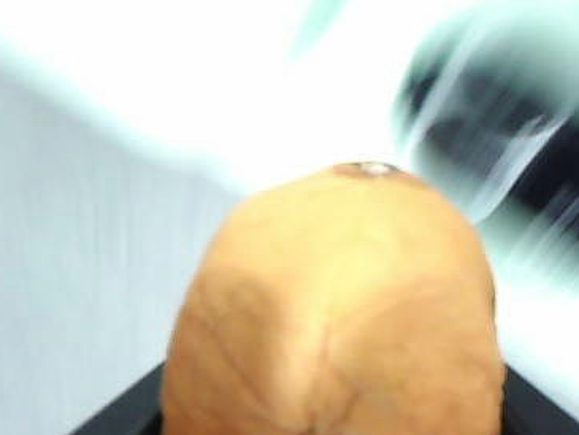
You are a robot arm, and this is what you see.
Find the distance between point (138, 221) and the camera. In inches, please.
roughly 11.2 in
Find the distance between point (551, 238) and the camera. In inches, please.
roughly 8.0 in
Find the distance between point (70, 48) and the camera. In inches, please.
roughly 7.7 in
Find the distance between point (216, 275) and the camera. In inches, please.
roughly 3.5 in
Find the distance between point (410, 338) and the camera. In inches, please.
roughly 3.3 in
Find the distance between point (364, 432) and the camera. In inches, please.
roughly 3.2 in
